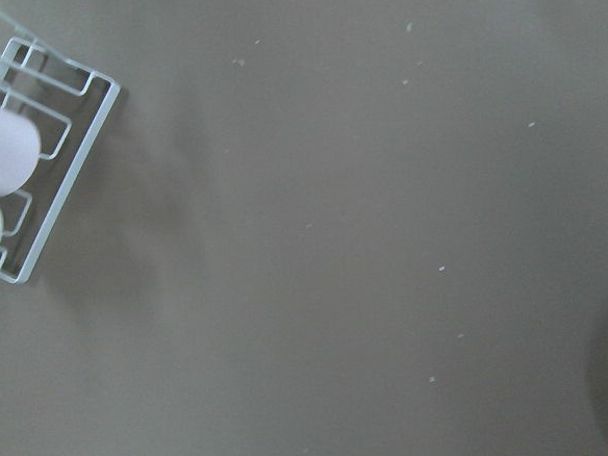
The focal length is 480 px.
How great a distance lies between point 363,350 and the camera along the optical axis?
430 mm

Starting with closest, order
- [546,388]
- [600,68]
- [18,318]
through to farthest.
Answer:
[546,388] < [600,68] < [18,318]

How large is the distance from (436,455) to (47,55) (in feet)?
1.780

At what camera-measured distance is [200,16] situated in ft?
1.609

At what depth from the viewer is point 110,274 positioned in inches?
18.43

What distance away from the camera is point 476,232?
43.1 centimetres

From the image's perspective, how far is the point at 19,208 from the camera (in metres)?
0.484

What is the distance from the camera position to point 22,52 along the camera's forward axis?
507mm

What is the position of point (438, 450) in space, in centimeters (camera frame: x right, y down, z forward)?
(11.5, 19.0, 41.1)

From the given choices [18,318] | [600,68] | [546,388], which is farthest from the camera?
[18,318]

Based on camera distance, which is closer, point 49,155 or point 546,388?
point 546,388

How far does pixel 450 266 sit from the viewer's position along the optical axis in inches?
16.91

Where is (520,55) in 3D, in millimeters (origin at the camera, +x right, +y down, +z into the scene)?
(196, -157, 446)

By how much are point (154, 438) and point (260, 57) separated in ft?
1.233

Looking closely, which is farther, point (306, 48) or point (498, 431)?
point (306, 48)

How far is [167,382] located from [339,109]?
11.93 inches

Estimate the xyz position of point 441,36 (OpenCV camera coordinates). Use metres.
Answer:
(0.128, -0.178, 0.457)

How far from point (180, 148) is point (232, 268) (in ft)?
0.425

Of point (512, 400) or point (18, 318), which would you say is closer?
point (512, 400)

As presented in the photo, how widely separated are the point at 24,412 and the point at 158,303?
0.171 m

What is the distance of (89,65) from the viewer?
19.65 inches

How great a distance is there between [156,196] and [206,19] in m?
0.185

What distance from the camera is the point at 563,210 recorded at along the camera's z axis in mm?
424
